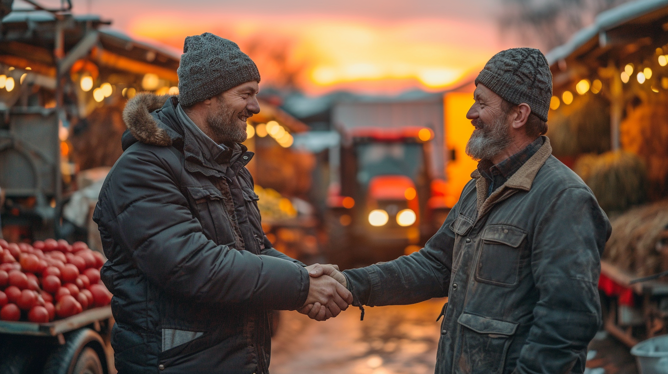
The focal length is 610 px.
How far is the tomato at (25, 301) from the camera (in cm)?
427.3
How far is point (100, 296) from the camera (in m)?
4.96
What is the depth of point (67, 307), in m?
4.46
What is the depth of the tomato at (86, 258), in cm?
517.6
